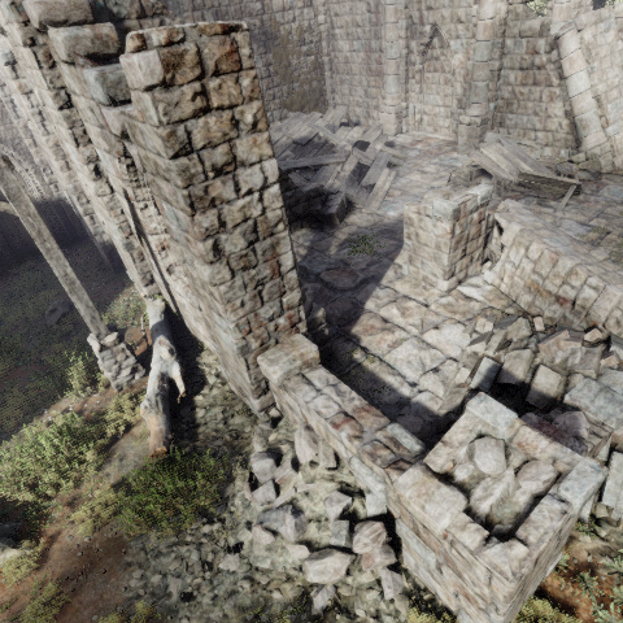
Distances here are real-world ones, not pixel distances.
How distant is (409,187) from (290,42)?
11563mm

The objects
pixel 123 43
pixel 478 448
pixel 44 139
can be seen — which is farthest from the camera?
pixel 44 139

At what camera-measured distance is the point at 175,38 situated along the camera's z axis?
4502mm

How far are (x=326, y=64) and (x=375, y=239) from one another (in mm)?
15008

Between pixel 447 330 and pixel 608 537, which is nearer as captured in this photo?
pixel 608 537

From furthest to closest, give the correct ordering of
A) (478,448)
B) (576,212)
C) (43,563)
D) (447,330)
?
(576,212) > (447,330) > (43,563) > (478,448)

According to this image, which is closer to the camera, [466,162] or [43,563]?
[43,563]

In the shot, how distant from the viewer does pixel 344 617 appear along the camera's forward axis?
459 centimetres

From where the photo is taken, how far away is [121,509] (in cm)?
663

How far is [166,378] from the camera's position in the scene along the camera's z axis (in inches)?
340

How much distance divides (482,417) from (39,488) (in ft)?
23.7

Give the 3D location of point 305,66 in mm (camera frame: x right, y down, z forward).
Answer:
(-193, -12327, 22234)

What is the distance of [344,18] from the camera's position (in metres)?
20.7

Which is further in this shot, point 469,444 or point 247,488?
point 247,488

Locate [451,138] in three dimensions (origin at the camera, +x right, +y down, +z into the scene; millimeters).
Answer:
(6221, -7573, 18565)

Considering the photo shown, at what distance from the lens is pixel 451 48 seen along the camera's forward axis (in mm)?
16895

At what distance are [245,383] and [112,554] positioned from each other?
312 cm

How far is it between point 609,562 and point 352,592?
10.2 feet

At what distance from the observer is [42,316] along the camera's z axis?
1339 cm

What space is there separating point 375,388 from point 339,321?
2.22 meters

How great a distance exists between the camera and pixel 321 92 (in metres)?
23.3

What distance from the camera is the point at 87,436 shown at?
25.8 ft

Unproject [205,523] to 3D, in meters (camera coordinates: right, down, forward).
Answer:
(-1.56, 3.17, 6.07)
